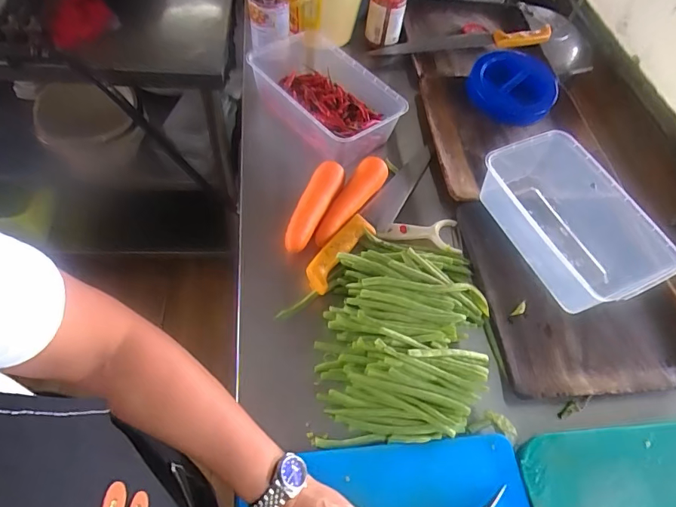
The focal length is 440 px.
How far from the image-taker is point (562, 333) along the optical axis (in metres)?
0.593

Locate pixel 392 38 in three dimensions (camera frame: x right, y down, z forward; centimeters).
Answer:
(11.3, -44.3, 90.9)

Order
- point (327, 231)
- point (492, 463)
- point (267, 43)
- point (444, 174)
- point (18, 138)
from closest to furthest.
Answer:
point (492, 463) < point (327, 231) < point (444, 174) < point (267, 43) < point (18, 138)

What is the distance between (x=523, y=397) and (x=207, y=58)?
30.76 inches

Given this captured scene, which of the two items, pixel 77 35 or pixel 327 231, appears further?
pixel 77 35

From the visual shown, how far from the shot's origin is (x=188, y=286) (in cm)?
143.9

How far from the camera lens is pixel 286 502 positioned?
1.247 ft

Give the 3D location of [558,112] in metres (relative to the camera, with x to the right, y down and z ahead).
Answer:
(0.413, -0.263, 0.824)

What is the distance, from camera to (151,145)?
1.067 metres

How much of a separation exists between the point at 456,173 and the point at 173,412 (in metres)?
0.569

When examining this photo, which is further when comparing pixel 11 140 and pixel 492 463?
pixel 11 140

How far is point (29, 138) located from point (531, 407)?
1306 millimetres

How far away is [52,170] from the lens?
1191 millimetres

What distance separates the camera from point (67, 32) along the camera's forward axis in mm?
860

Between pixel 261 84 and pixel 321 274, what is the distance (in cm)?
37.0

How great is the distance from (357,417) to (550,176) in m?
0.518

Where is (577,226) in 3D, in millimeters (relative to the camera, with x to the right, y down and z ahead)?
(369, -41, 678)

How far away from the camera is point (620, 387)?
54.2cm

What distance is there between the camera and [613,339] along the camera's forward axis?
0.586 metres

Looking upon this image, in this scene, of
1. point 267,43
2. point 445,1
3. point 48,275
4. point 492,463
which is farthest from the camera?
point 445,1

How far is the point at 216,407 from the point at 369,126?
0.494 metres

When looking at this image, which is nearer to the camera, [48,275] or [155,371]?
[48,275]

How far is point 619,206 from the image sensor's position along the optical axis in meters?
0.631
